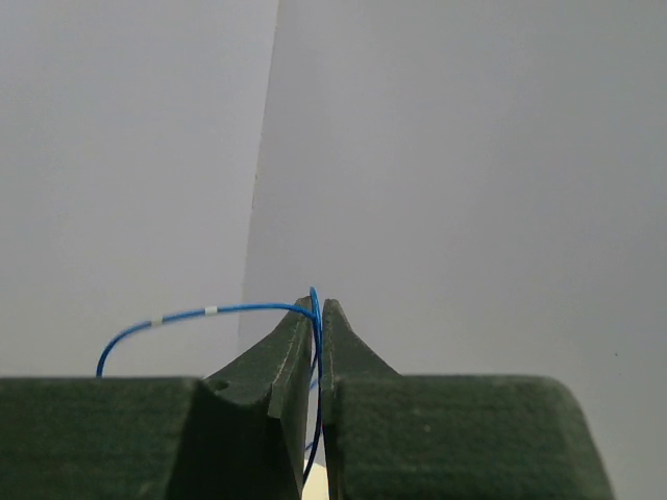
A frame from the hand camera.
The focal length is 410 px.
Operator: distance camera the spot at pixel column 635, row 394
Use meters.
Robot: The spot at pixel column 635, row 394 sits about 0.543m away.
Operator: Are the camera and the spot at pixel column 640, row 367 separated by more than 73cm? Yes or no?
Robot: No.
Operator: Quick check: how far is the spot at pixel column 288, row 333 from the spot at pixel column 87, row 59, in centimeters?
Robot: Roughly 44.4cm.
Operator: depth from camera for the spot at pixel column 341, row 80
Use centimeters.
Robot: Roughly 56.2cm from the viewpoint.
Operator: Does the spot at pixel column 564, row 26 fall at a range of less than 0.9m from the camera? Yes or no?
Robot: Yes.
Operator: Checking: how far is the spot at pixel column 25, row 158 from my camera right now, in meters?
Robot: I'd estimate 0.379m.
